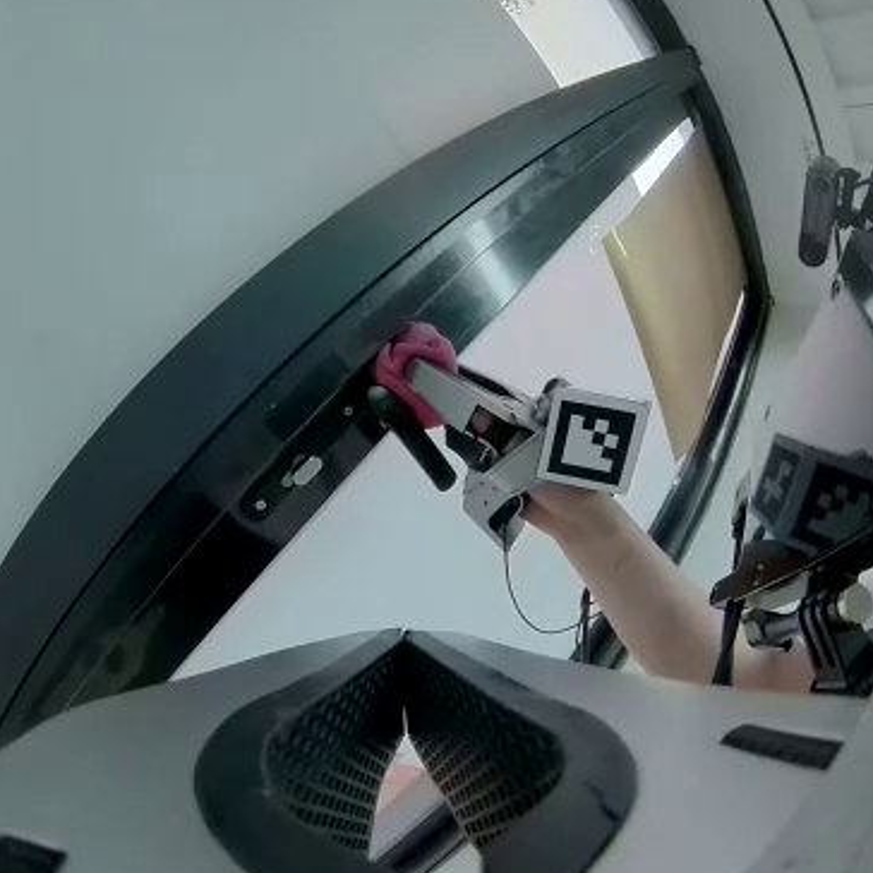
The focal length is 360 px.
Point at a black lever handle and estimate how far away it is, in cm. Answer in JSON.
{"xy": [396, 416], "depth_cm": 32.1}
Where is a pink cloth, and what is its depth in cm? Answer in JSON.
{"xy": [418, 344], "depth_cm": 30.5}
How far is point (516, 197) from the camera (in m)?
0.365
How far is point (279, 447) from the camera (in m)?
0.298
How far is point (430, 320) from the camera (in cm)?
33.6
